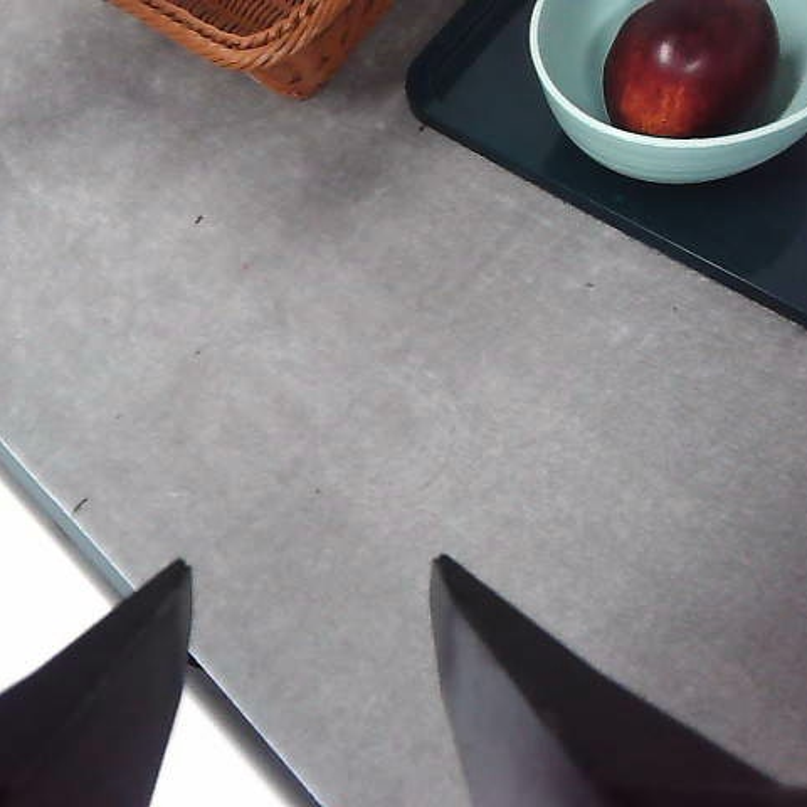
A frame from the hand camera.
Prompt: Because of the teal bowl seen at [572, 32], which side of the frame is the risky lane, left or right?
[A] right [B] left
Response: [A]

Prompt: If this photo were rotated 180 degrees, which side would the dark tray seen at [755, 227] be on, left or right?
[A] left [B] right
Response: [A]

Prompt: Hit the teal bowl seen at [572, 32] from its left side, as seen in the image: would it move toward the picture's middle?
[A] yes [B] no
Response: [B]

